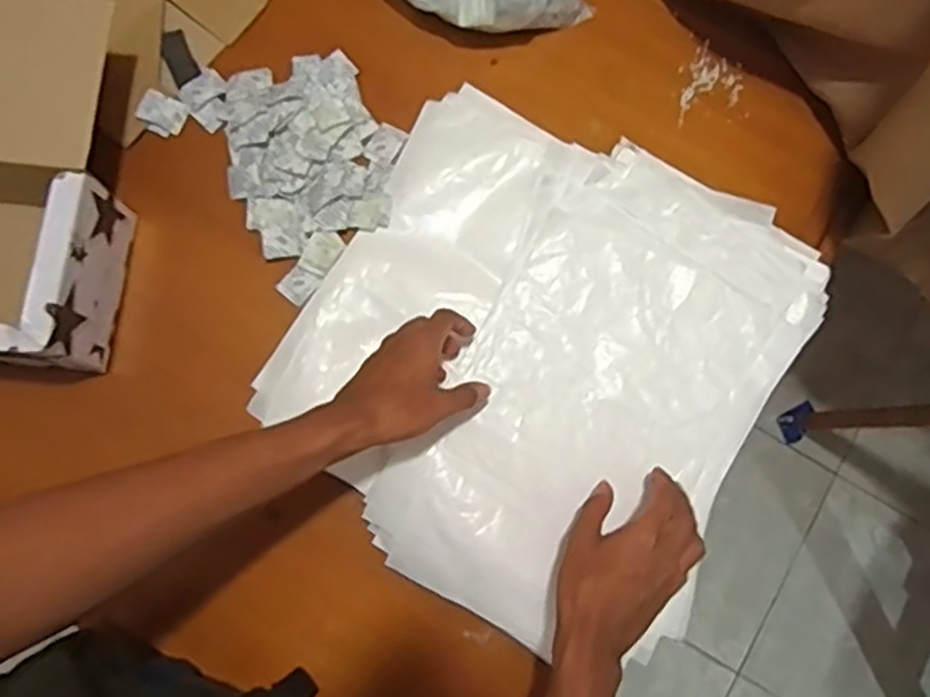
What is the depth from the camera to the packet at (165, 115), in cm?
71.6
